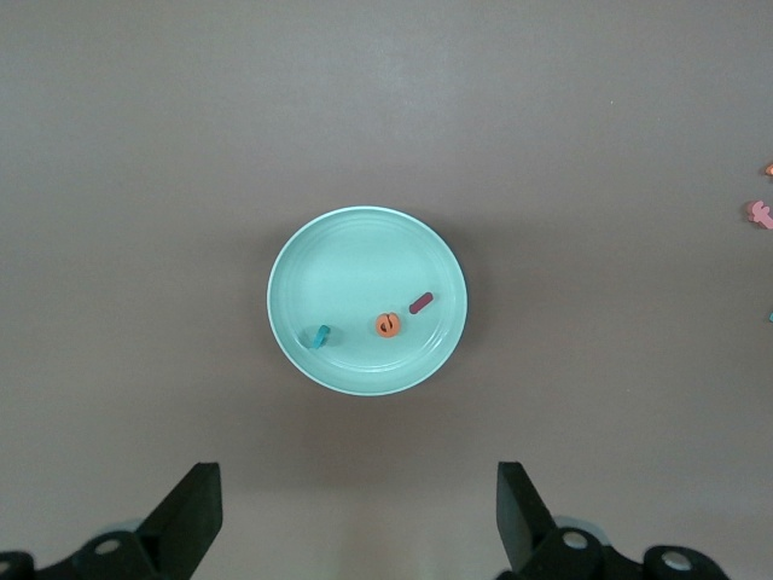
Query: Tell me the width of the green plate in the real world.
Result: About 19.7 cm
